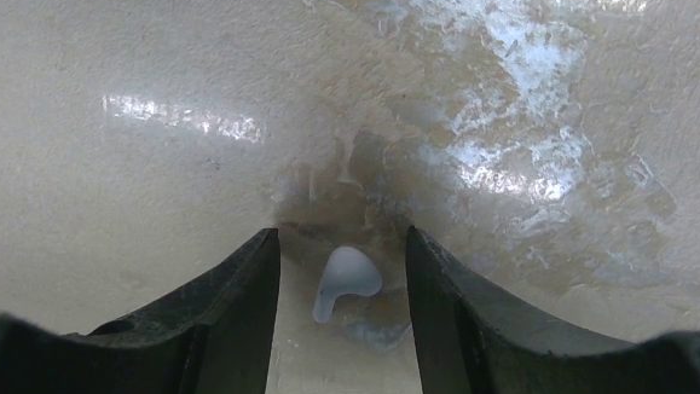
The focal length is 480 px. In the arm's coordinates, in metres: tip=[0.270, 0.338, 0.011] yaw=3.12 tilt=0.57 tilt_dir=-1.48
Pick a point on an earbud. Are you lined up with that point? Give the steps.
Earbud: pixel (352, 272)
Spot straight below the gripper: (343, 235)
Offset right in the picture: about 0.003 m
Offset up in the picture: about -0.012 m
Picture right, in the arm's axes = (cos(yaw), sin(yaw)) = (cos(3.12), sin(3.12)) = (-1.000, 0.022)
Picture up, in the arm's axes = (-sin(yaw), cos(yaw)) = (-0.022, -1.000)
Move = offset right * picture right + offset up * picture up = 0.003 * (-1.000, 0.022) + (-0.012) * (-0.022, -1.000) = (-0.003, 0.012) m
Target = tip + move = (0.270, 0.338) + (-0.003, 0.012) = (0.267, 0.350) m
Distance to move = sqrt((-0.003)^2 + 0.012^2) = 0.012 m
Lined up (within 0.02 m)? 0.012 < 0.02, so yes
